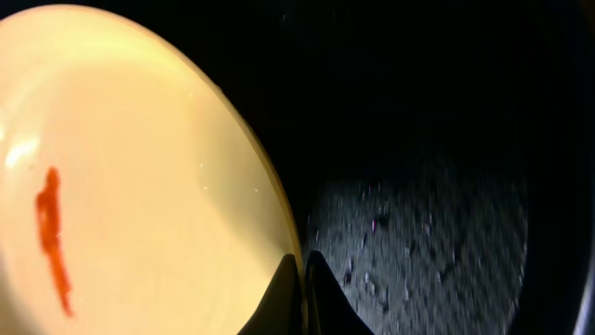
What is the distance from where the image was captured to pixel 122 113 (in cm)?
12.0

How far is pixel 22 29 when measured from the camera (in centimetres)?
12.1

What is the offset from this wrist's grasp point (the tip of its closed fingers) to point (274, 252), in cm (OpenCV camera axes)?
(-0.7, -0.3, 1.6)

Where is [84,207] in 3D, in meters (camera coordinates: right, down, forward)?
(-0.094, 0.018, 0.134)

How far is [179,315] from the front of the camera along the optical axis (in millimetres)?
129

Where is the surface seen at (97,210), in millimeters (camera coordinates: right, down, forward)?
(-88, 20, 133)

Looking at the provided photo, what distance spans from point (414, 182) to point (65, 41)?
14.8 cm

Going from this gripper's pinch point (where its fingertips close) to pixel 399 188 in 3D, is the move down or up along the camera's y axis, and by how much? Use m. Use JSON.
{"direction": "up", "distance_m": 0.026}

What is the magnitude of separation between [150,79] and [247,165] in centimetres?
5.1

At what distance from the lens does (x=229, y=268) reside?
0.120 metres

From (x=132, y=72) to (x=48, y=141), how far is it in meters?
0.055

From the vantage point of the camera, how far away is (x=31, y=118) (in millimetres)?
133

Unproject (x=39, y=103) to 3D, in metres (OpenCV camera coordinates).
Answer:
(-0.112, -0.027, 0.130)

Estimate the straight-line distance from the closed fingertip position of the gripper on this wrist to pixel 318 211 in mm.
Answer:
36

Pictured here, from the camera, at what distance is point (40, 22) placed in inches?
4.65

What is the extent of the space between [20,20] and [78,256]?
0.103 metres

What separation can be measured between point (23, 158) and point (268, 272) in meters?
0.125

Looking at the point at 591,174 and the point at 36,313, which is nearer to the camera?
the point at 591,174

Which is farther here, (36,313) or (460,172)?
(36,313)

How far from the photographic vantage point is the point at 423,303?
12.4cm

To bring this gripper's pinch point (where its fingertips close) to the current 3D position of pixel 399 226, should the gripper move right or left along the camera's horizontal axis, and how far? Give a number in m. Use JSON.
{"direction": "right", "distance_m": 0.042}

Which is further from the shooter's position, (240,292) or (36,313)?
(36,313)

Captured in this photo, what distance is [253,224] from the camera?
113 mm

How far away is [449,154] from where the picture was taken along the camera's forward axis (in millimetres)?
113

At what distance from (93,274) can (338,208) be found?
0.117 metres
